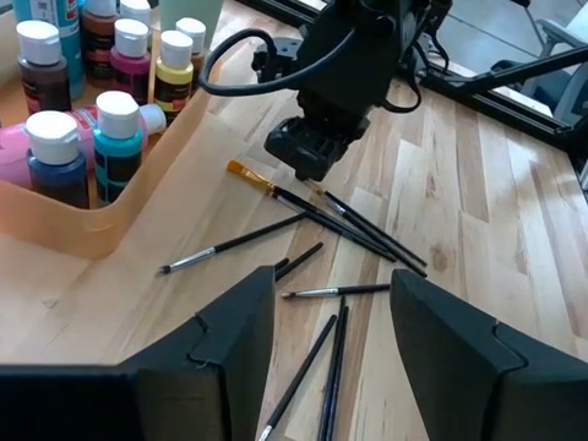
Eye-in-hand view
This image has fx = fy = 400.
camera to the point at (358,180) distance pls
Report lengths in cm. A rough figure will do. 47 cm
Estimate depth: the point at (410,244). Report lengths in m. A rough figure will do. 0.42 m
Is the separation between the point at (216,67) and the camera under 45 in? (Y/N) Y
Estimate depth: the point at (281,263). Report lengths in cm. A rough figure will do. 35 cm
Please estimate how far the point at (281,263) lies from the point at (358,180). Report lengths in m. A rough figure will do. 0.17 m
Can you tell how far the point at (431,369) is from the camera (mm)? 80 mm
